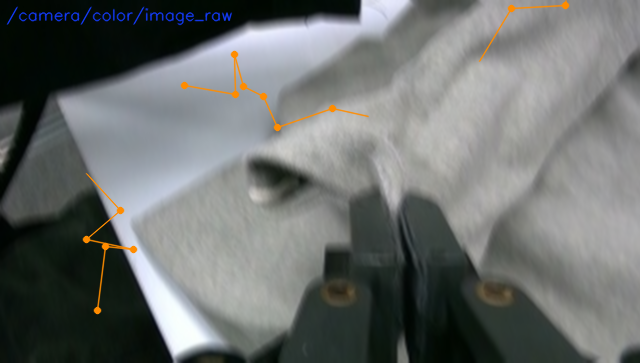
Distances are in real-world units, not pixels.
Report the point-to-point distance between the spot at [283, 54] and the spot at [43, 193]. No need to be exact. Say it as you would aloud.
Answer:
one hundred nine centimetres
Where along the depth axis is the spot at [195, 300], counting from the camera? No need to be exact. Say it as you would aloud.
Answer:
nineteen centimetres
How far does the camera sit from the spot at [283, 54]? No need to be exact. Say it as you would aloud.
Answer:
twenty-nine centimetres
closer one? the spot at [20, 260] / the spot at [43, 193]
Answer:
the spot at [20, 260]
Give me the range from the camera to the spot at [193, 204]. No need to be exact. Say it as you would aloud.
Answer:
twenty-three centimetres
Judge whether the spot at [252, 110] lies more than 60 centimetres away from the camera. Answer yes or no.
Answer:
no
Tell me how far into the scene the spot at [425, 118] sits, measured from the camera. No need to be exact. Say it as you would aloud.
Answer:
seventeen centimetres
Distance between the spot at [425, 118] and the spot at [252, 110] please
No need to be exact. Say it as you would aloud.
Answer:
thirteen centimetres
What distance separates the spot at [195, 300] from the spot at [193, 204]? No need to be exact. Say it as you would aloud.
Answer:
six centimetres
